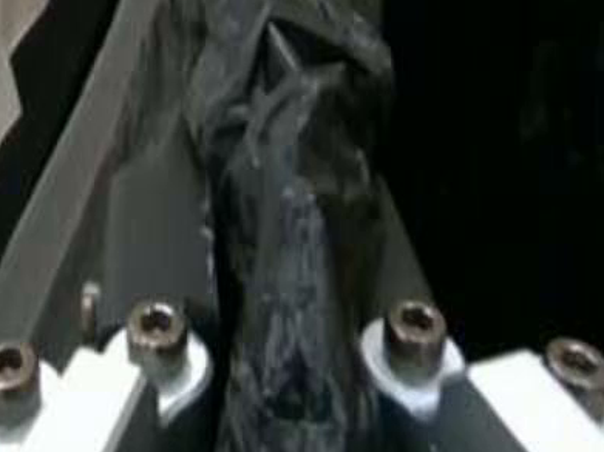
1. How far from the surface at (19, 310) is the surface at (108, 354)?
Roughly 0.453 m
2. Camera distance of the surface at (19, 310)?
Roughly 0.508 m
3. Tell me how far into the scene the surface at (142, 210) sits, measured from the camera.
Roughly 0.108 m
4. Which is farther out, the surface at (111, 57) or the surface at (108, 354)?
The surface at (111, 57)
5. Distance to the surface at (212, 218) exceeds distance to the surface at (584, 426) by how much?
Roughly 0.027 m
